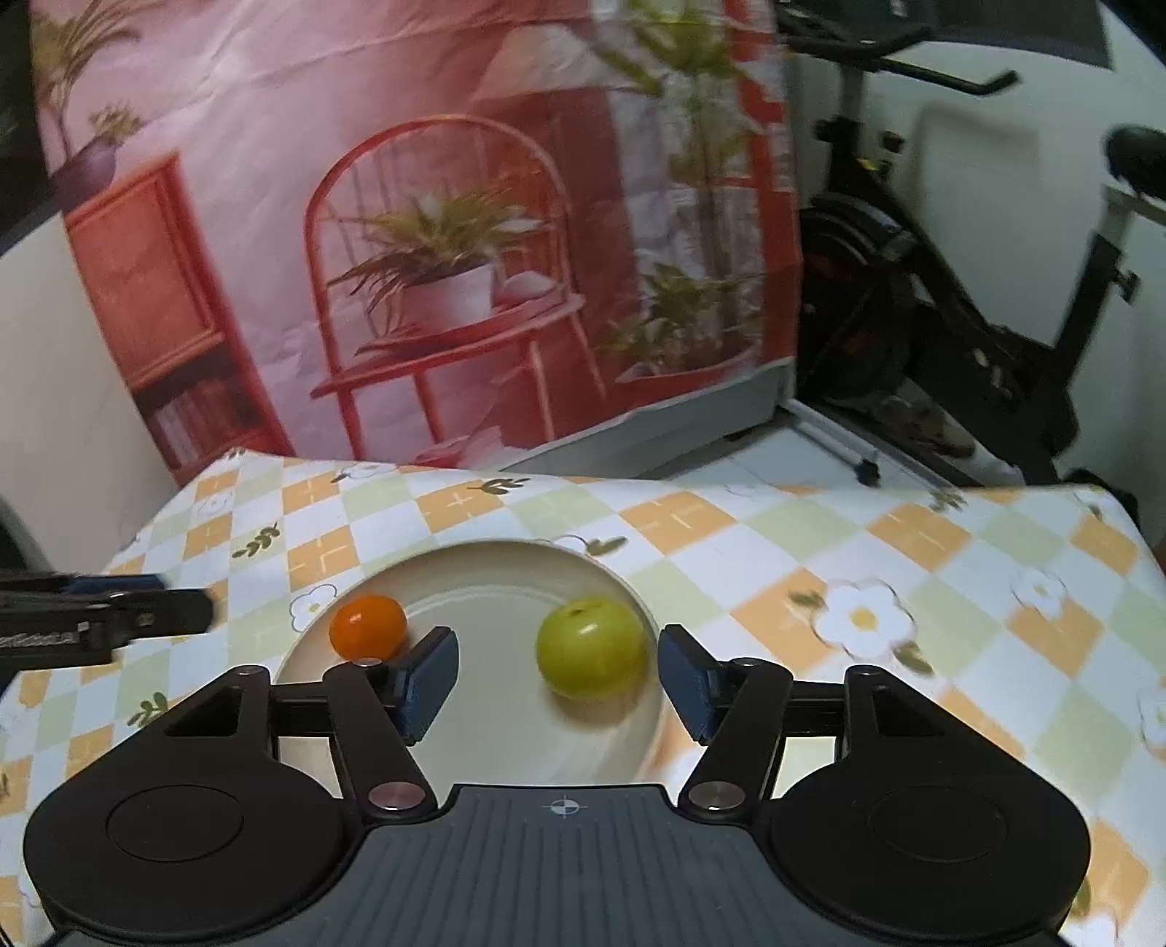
nearer the camera? the exercise bike at (888, 314) or the green fruit at (592, 645)
The nearer to the camera, of the exercise bike at (888, 314) and the green fruit at (592, 645), is the green fruit.
Would a ruler show the green fruit at (592, 645) as wider than 20 mm?
yes
Report the depth value at the orange at (366, 626).
The orange at (366, 626) has a depth from the camera of 265 mm.
